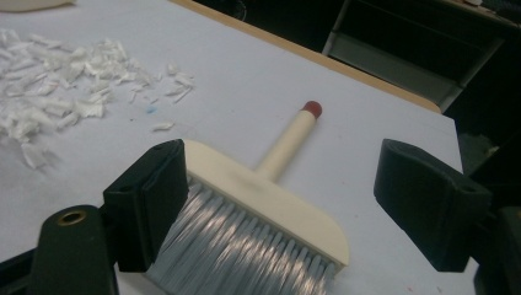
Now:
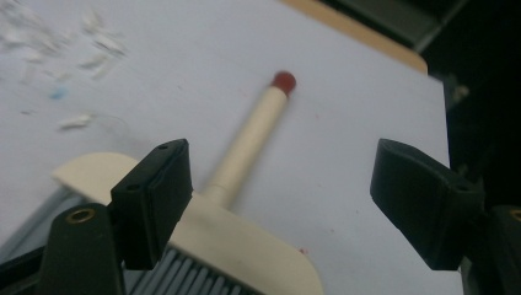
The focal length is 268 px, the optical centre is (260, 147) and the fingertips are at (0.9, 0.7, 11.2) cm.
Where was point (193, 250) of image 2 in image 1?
[248, 202]
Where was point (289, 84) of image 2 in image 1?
[317, 110]
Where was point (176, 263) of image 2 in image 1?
[233, 214]
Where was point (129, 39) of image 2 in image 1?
[198, 80]
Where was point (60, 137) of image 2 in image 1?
[153, 135]
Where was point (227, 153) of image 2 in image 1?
[270, 152]
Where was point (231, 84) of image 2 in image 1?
[271, 109]
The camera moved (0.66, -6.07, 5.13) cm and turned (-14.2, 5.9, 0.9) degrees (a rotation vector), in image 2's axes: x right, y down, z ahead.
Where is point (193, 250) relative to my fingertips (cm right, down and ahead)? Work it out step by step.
Match in image 1: (248, 202)
Lens distortion: small
With the camera's turn undone = (248, 202) rotated by (14.2, -5.9, -0.9) degrees = (221, 135)
Parallax in y = 135 − 250 = -115 px
Pixels from centre = 135 − 147 = -12 px
Depth = (focal length × move down − pixels from centre × move ahead) / parallax = (268 × (-6.07) − (-12) × 5.13) / (-115) = (-1626.76 − (-61.56)) / (-115) = -1565.2 / (-115) = 13.6 cm
Right of the camera = (x − centre x) × depth / focal length = (193 − 260) × 13.6 / 268 = -3.4 cm
Down from the camera = (y − centre y) × depth / focal length = (250 − 147) × 13.6 / 268 = 5.2 cm
From the fingertips = (right, down, depth) − fingertips = (-3.4, 5.2, 13.6) − (0.9, 0.7, 11.2) = (-4.3, 4.5, 2.4) cm
Would the fingertips close on that exact spot? no
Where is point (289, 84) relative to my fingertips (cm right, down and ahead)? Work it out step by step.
Match in image 1: (317, 110)
Lens distortion: small
With the camera's turn undone = (317, 110) rotated by (14.2, -5.9, -0.9) degrees = (290, 39)
Parallax in y = 39 − 84 = -45 px
Pixels from centre = 39 − 147 = -108 px
Depth = (focal length × move down − pixels from centre × move ahead) / parallax = (268 × (-6.07) − (-108) × 5.13) / (-45) = (-1626.76 − (-554.04)) / (-45) = -1072.72 / (-45) = 23.8 cm
Right of the camera = (x − centre x) × depth / focal length = (289 − 260) × 23.8 / 268 = 2.6 cm
Down from the camera = (y − centre y) × depth / focal length = (84 − 147) × 23.8 / 268 = -5.6 cm
From the fingertips = (right, down, depth) − fingertips = (2.6, -5.6, 23.8) − (0.9, 0.7, 11.2) = (1.7, -6.3, 12.6) cm
Would the fingertips close on that exact spot? no
